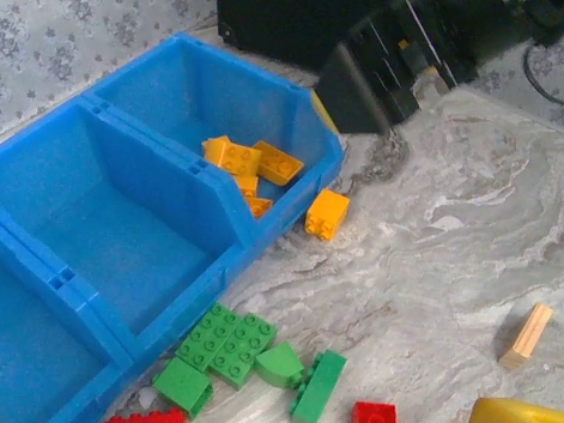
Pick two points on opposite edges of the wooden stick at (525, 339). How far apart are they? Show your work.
Physical size ≈ 6.6 cm
Edges: (508, 367), (548, 306)
Size in pixels = √((548 − 508)² + (367 − 306)²) = 73 px
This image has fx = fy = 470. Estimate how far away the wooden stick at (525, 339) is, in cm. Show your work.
Depth = focal length × physical size ÷ size in pixels = 470 × 6.6 ÷ 73 = 42.5 cm
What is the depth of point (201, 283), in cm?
41.9
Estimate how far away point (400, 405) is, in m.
0.402
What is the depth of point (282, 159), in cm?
54.2
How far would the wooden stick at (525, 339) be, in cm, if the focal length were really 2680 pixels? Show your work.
Depth = focal length × physical size ÷ size in pixels = 2680 × 6.6 ÷ 73 = 242.3 cm
